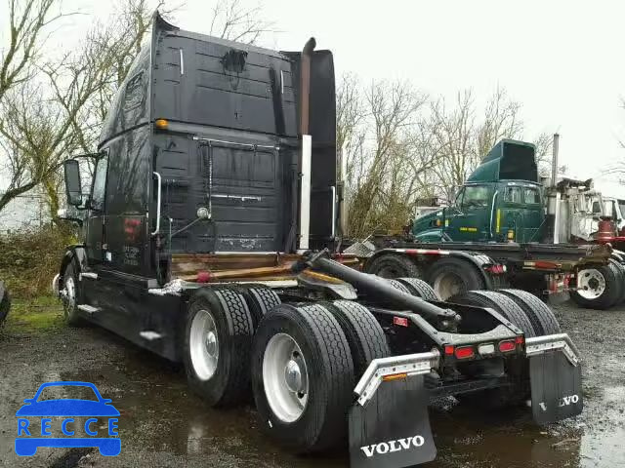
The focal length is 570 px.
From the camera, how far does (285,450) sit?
152 inches

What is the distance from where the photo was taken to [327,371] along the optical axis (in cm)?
347

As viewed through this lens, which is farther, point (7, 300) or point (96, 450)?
point (7, 300)

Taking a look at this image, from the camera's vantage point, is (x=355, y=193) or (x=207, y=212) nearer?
(x=207, y=212)

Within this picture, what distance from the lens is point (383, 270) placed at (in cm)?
1258

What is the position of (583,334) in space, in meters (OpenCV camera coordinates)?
(4.22, 1.57, 8.84)

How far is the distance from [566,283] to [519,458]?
7526mm

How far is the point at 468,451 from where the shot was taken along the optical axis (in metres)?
3.92

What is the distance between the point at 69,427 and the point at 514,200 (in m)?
11.0

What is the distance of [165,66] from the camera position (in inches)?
230

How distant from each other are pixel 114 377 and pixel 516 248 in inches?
326

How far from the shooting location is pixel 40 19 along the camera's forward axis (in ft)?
37.7

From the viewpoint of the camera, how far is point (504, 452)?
3.91 meters

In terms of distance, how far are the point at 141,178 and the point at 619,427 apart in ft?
16.2

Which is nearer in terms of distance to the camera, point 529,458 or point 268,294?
point 529,458

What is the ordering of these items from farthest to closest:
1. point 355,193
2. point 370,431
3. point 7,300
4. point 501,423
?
1. point 355,193
2. point 7,300
3. point 501,423
4. point 370,431

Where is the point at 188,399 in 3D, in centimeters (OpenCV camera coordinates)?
(-110, 147, 505)

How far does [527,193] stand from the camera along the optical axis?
1312cm

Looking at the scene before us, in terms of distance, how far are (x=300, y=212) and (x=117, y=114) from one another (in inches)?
98.7

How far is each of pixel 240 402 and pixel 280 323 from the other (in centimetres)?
120

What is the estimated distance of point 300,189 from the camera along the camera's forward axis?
6.37m

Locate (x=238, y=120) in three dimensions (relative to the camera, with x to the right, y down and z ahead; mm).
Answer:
(-815, -1257, 6270)

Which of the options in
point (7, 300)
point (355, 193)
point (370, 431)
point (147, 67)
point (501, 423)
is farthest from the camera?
point (355, 193)
